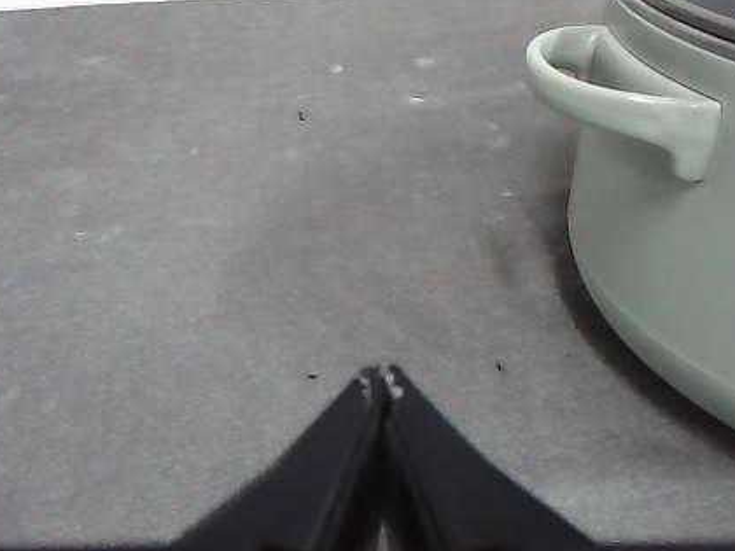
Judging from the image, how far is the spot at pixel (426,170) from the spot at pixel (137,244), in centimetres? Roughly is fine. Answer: Approximately 16 cm
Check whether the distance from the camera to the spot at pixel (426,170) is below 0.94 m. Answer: Yes
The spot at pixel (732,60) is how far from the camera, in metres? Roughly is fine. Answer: Approximately 0.21 m
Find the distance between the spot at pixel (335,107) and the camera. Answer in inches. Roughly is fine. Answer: Approximately 20 in
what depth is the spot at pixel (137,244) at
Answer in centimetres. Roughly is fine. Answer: Approximately 39 cm
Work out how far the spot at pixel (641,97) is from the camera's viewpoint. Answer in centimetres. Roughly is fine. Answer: Approximately 22 cm
